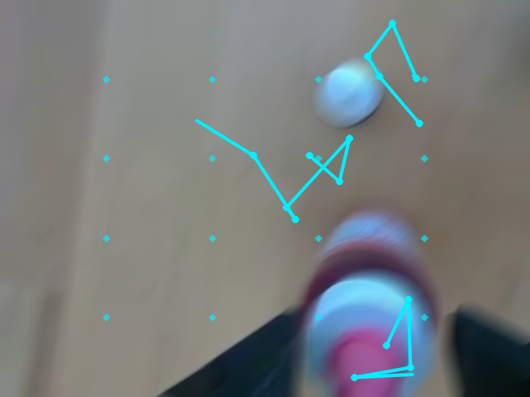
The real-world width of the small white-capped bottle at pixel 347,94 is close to 1.9 cm.
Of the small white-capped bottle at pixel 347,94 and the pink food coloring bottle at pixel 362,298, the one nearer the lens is the pink food coloring bottle.
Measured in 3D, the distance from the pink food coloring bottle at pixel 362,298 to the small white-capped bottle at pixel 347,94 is 7.5 cm.
